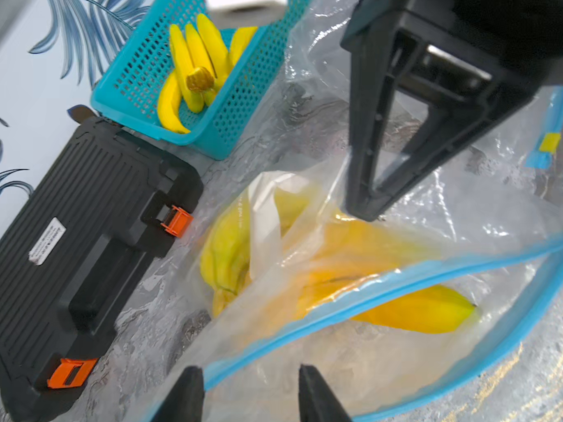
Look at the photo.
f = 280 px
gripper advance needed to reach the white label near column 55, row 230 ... 30.0 cm
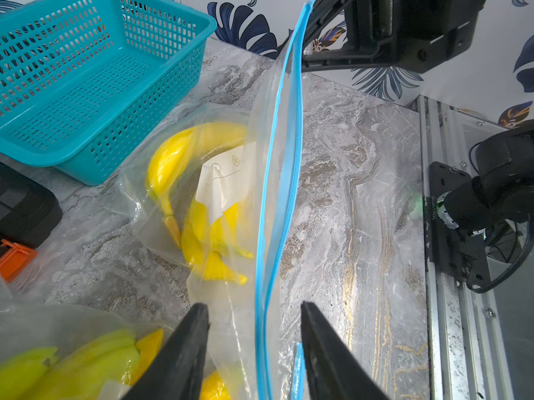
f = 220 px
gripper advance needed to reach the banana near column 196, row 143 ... 19.9 cm
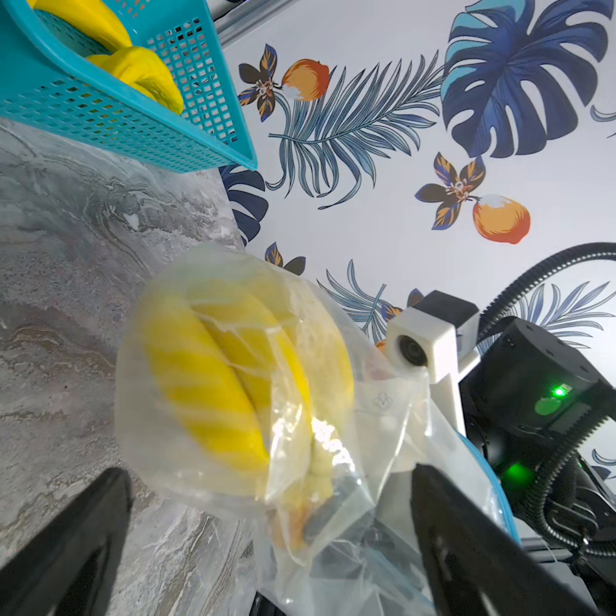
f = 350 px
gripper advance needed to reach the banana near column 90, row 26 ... 35.9 cm
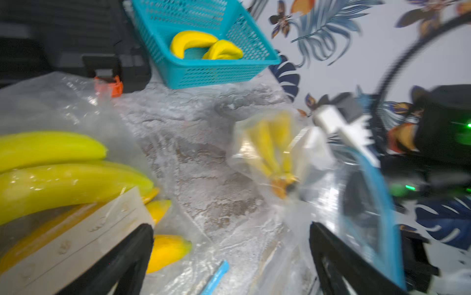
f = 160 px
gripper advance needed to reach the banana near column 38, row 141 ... 7.1 cm
